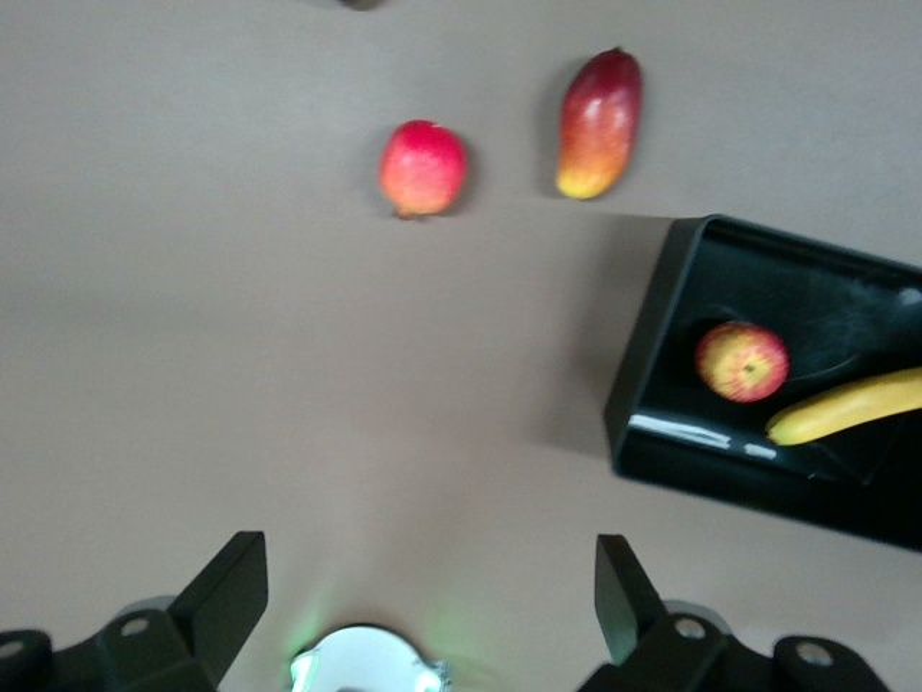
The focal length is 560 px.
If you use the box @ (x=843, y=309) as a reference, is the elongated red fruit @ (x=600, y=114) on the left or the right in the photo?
left

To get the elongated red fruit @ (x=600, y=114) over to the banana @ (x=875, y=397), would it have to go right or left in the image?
right

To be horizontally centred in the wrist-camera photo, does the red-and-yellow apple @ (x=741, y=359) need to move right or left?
left

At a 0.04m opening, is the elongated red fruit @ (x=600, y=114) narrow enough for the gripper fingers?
no

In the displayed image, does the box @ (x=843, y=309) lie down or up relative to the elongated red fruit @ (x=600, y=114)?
down

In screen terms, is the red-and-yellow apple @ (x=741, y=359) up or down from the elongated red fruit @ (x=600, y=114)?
down

